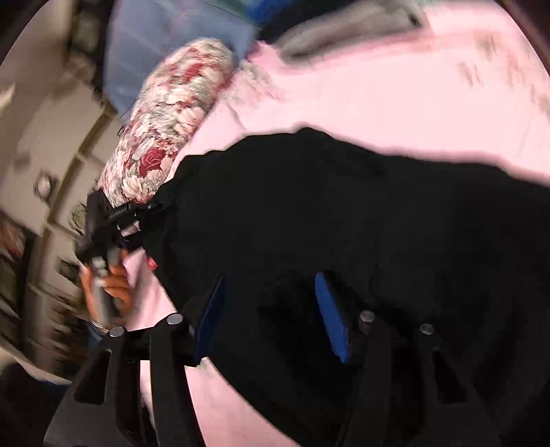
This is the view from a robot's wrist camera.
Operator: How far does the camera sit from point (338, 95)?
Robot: 21.2 centimeters
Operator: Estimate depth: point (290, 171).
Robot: 18.0 centimeters
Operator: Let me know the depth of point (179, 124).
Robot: 47.0 centimeters
